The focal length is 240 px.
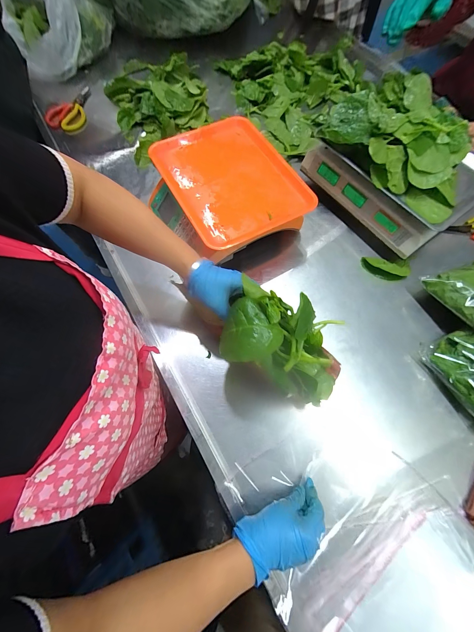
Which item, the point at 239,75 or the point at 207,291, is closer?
the point at 207,291

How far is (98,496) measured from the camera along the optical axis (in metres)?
0.231

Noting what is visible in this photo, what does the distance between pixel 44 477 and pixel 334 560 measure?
42.8 cm

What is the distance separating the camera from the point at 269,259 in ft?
1.916

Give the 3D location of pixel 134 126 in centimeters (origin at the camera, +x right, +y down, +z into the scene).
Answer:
(-29.3, -54.2, 69.8)

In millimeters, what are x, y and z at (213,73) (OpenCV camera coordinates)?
(-76, -787, 791)

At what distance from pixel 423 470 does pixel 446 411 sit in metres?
0.120

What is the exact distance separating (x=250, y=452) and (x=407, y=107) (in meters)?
0.723

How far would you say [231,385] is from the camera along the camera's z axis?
457 mm

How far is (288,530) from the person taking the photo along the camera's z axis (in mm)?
316

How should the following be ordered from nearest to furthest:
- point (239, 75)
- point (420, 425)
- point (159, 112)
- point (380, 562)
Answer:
point (380, 562) < point (420, 425) < point (159, 112) < point (239, 75)

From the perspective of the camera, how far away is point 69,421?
0.183 m

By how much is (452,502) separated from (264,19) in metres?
1.348

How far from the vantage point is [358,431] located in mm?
441

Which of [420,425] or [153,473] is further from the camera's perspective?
[153,473]

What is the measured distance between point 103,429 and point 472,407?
1.868 ft

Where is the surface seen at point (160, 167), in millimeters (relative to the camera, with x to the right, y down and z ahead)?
(-149, -291, 478)

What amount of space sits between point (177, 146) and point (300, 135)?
379mm

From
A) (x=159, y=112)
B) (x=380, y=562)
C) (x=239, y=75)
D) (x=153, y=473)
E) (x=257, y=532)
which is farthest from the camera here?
(x=153, y=473)

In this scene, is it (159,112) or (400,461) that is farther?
(159,112)

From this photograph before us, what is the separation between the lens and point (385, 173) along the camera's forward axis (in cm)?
47.4

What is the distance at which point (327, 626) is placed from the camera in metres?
0.334

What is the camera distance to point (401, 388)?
1.526ft
